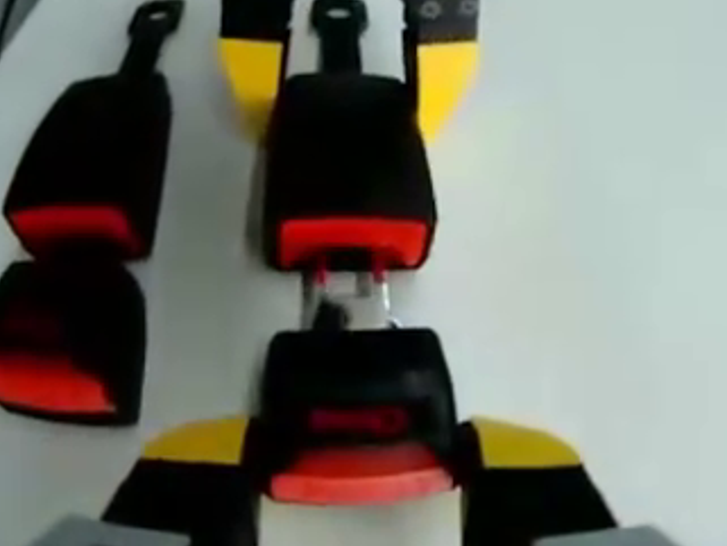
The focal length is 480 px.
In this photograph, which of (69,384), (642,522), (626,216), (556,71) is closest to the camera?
(69,384)

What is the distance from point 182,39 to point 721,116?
31.4 cm

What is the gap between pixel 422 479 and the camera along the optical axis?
0.11m

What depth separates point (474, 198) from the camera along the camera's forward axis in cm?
17.6

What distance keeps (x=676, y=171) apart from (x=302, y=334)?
0.19 metres

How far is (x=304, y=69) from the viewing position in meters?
0.20

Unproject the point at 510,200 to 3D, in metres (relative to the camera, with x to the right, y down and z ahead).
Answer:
(0.057, -0.027, 0.178)

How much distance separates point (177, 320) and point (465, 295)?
3.72 inches

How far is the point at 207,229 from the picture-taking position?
0.16 metres

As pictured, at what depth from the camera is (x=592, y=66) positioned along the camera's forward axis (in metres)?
0.22

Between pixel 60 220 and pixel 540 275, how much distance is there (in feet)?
0.53

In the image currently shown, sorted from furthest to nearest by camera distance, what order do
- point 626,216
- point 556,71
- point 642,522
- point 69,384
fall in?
point 556,71, point 626,216, point 642,522, point 69,384

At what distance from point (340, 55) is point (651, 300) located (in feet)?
0.54

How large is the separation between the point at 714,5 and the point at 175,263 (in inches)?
19.03

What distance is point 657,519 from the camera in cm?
12.8

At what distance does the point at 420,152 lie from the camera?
0.15 meters

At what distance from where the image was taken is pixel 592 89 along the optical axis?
21.4 cm

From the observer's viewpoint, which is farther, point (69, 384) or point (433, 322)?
point (433, 322)

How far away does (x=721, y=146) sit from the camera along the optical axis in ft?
0.69

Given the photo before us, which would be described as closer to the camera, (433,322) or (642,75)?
(433,322)

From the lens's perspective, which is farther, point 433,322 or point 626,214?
point 626,214

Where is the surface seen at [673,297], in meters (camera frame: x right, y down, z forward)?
(0.126, 0.014, 0.166)

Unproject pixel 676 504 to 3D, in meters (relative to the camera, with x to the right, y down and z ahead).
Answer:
(0.111, 0.086, 0.130)
